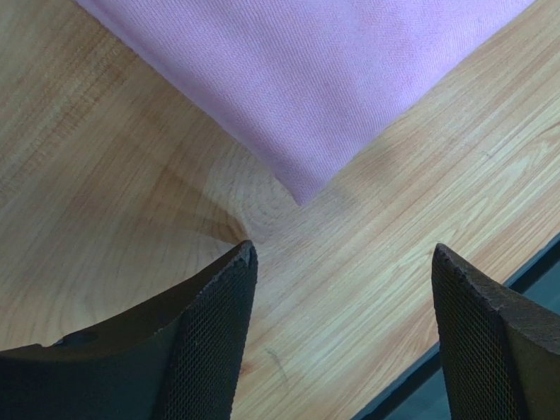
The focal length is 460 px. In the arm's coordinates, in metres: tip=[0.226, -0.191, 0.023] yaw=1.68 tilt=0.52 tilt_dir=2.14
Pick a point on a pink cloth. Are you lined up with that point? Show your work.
Pink cloth: at (301, 30)
Where the gripper would land: (318, 221)
Error right in the picture ≈ -0.010 m
Error up in the picture ≈ 0.074 m
Picture right, in the arm's axes = (cos(yaw), sin(yaw)) = (cos(1.68), sin(1.68)) = (-0.109, 0.994)
Picture up, in the arm's axes = (-sin(yaw), cos(yaw)) = (-0.994, -0.109)
Move = error right × picture right + error up × picture up = -0.010 × (-0.109, 0.994) + 0.074 × (-0.994, -0.109) = (-0.072, -0.018) m
Target = tip + move = (0.226, -0.191) + (-0.072, -0.018) = (0.154, -0.209) m
Distance to move = √((-0.072)² + (-0.018)²) = 0.074 m
Lined up (within 0.02 m)? 0.074 ≥ 0.02, so no
